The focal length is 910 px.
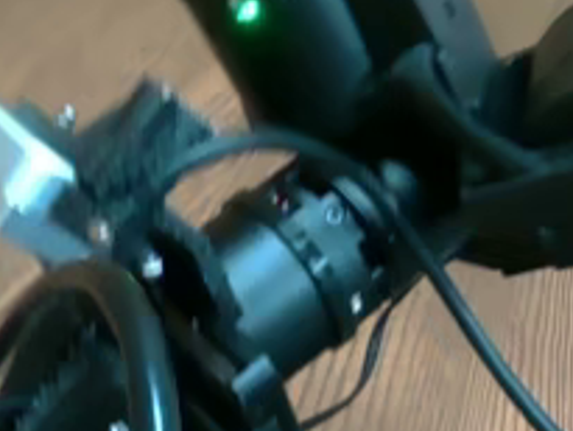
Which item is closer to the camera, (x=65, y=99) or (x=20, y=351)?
(x=20, y=351)

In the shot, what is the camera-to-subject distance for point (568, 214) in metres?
0.254

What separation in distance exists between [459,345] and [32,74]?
1.320 ft

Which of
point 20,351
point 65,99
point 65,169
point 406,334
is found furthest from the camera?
point 65,99

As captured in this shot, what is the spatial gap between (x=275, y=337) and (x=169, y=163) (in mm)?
70

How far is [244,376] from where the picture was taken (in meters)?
0.241

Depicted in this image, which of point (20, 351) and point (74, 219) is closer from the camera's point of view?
point (74, 219)

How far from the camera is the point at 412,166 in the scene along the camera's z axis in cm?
27.7

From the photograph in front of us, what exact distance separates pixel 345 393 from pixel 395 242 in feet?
1.062

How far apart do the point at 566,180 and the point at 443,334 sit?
0.424 meters

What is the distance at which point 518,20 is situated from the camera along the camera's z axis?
84.7 cm

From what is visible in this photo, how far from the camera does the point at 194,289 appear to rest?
0.247 m

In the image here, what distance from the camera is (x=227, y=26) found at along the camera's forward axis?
26.8 cm

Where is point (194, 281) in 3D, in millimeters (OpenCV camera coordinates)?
(-26, 18, 246)

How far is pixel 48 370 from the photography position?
0.253 m

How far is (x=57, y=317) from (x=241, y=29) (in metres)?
0.099

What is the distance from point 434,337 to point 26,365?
439 millimetres

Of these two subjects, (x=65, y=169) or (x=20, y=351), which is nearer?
(x=65, y=169)

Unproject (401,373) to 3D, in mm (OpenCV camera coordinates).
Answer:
(75, 106, 616)

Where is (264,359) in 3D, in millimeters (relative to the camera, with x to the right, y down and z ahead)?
(-7, 39, 245)

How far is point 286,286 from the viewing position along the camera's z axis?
26.9 centimetres

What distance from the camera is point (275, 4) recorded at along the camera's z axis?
261 mm

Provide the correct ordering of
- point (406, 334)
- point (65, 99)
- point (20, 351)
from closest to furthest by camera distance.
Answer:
point (20, 351) → point (406, 334) → point (65, 99)
